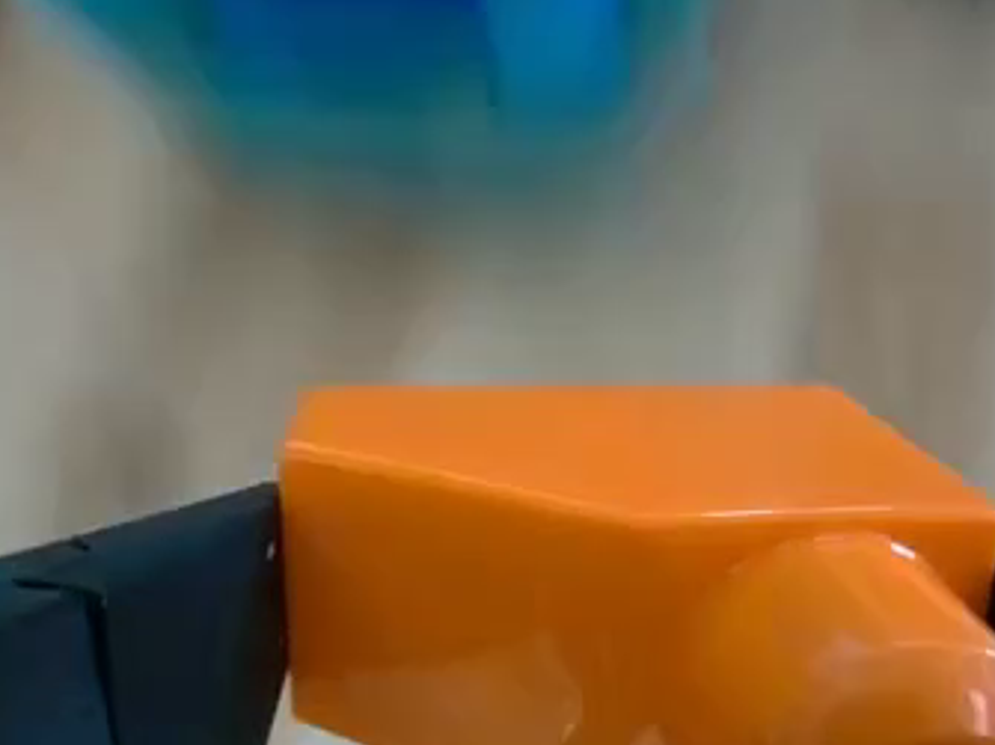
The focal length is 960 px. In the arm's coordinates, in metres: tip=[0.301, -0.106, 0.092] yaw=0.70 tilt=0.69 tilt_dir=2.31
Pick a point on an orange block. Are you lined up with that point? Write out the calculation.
Orange block: pixel (643, 598)
Going straight down, the gripper lands at: (585, 531)
Offset right in the image ≈ 0.003 m
Offset up in the image ≈ -0.010 m
Image right, in the arm's axes = (cos(yaw), sin(yaw)) = (cos(0.70), sin(0.70)) = (0.765, 0.644)
Image up, in the arm's axes = (-sin(yaw), cos(yaw)) = (-0.644, 0.765)
Move = offset right × image right + offset up × image up = 0.003 × (0.765, 0.644) + (-0.010) × (-0.644, 0.765) = (0.009, -0.006) m
Goal = tip + move = (0.301, -0.106) + (0.009, -0.006) = (0.310, -0.112) m
Length of the move = √(0.009² + (-0.006)²) = 0.011 m
Lined up (within 0.02 m)? 0.011 < 0.02, so yes
